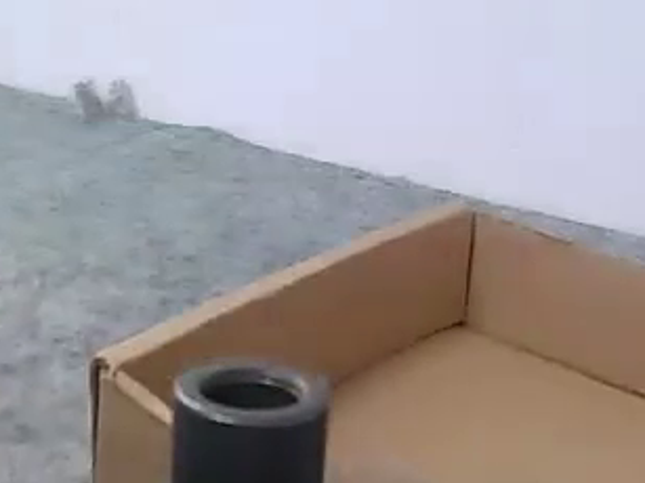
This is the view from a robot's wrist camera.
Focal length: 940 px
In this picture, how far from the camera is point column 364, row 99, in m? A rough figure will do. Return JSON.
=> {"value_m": 0.45}
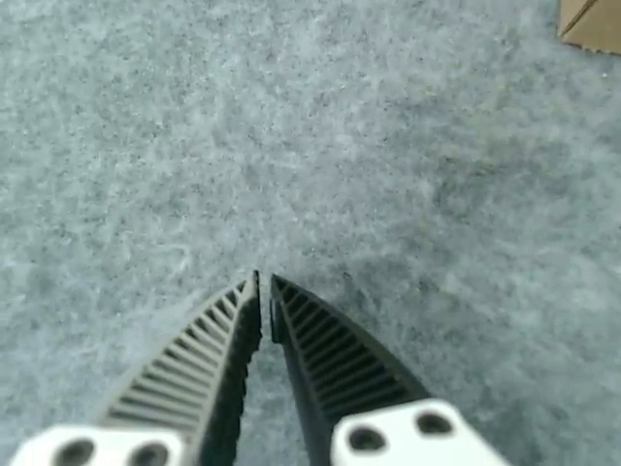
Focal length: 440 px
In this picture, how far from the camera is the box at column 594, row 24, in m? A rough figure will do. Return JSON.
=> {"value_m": 0.14}
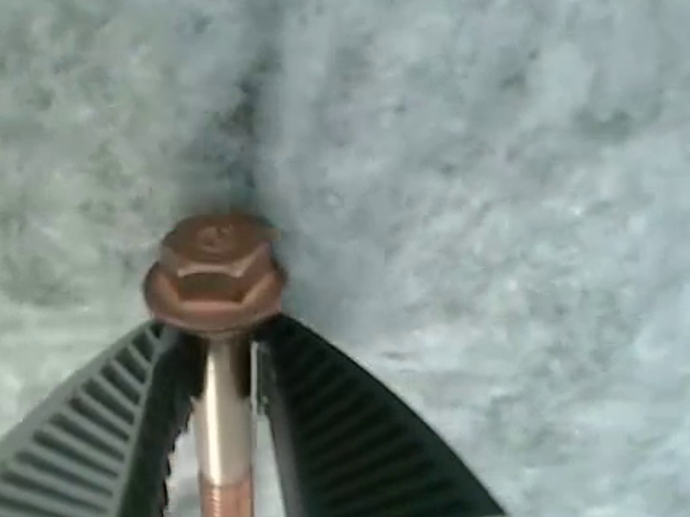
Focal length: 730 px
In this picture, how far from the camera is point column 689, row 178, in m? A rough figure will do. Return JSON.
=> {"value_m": 0.12}
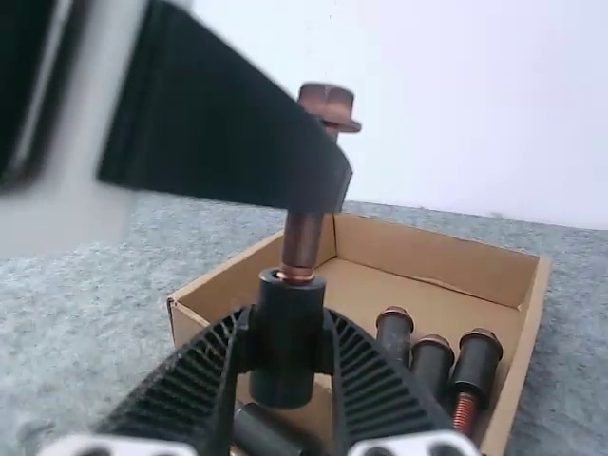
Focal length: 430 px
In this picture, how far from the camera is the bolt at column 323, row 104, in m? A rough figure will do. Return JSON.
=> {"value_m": 0.10}
